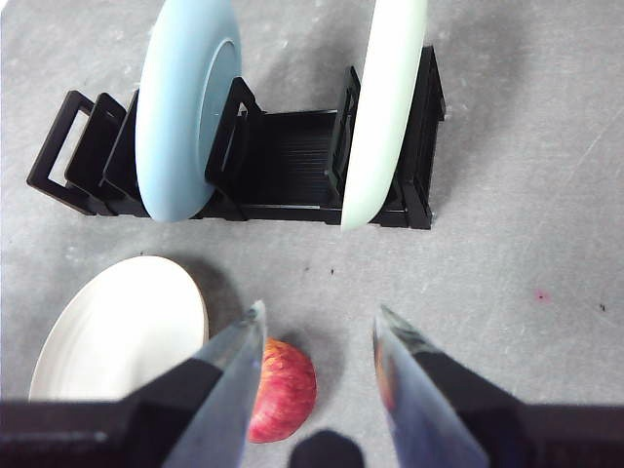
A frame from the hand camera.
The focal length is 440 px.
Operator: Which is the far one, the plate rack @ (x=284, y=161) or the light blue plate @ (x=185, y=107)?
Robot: plate rack
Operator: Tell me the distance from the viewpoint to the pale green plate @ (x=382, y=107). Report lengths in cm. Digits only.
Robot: 22.5
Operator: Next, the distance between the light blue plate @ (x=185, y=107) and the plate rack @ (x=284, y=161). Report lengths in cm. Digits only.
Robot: 15.7
